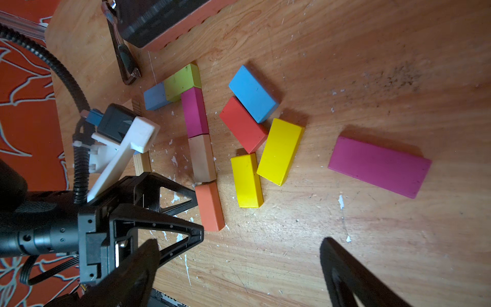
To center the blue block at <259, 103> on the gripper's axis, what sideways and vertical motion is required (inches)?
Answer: To line the gripper up with the blue block at <259, 103> in its own frame, it should move 0.8 inches right and 1.8 inches up.
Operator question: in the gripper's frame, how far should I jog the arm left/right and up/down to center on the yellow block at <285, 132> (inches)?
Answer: It's 1.7 inches right and 1.0 inches up in the gripper's frame.
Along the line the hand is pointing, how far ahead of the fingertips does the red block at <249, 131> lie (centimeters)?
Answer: Roughly 12.0 centimeters.
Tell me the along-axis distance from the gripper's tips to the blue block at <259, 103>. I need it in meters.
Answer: 0.125 meters forward.
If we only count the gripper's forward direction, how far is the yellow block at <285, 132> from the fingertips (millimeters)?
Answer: I'd say 99 millimeters.
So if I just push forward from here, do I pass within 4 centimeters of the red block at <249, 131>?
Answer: yep
